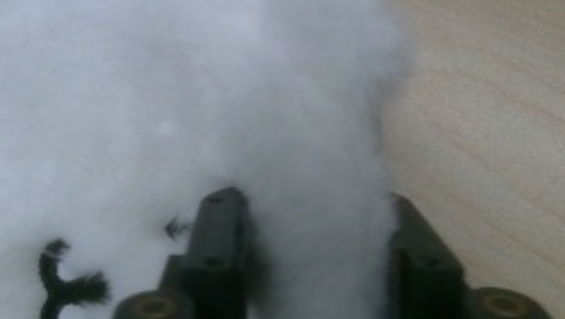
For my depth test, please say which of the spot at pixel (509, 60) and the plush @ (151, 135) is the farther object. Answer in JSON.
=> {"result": "spot at pixel (509, 60)"}
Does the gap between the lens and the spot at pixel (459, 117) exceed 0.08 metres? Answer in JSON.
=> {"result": true}
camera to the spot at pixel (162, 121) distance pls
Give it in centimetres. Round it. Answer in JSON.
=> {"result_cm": 9}
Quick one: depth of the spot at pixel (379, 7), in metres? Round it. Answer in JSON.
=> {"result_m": 0.12}
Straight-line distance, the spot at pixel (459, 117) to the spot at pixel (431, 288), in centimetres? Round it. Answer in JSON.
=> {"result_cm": 6}
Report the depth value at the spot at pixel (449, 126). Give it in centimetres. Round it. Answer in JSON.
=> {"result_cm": 12}
